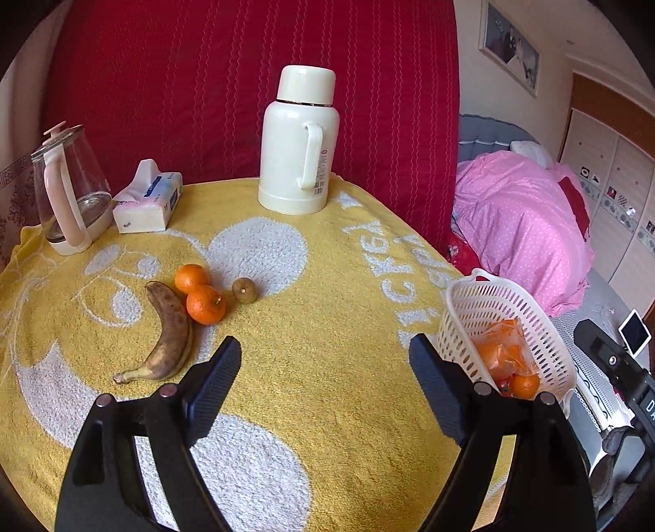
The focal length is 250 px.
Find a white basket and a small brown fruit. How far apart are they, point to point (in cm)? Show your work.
White basket: at (476, 303), depth ~ 24.9 cm
Small brown fruit: at (244, 289), depth ~ 24.6 cm
Gap across the image ~ 25.6 cm
Depth gap = 24.9 - 24.6 = 0.3 cm
Straight-line distance = sqrt(gap across the image**2 + depth gap**2) = sqrt(25.6**2 + 0.3**2) = 25.6 cm
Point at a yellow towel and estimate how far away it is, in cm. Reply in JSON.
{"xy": [326, 435], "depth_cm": 16.8}
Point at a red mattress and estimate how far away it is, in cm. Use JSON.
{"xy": [176, 84], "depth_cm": 50.2}
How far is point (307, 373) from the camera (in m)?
0.21
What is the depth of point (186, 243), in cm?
30.8
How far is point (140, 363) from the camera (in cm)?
17.7
